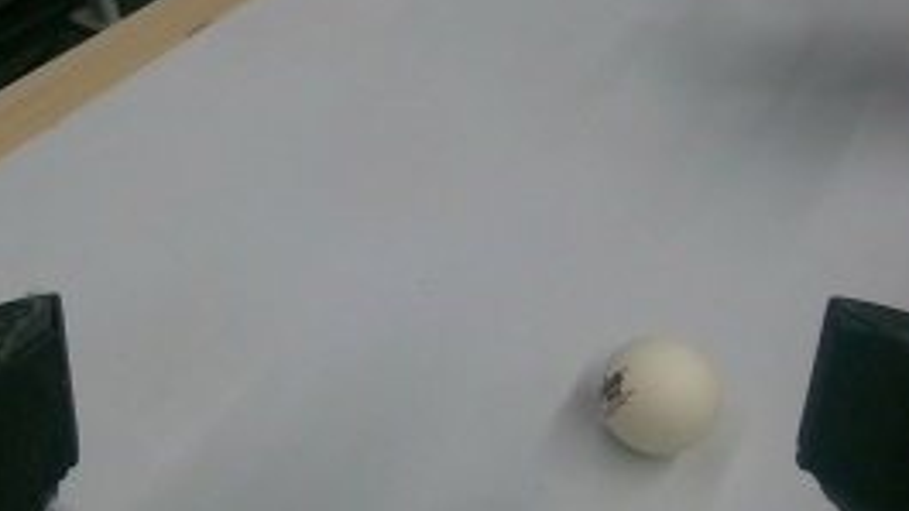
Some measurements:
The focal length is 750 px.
Depth reading at the small white ping-pong ball at x=660, y=399, in inches? Roughly is fine. Digits only.

9

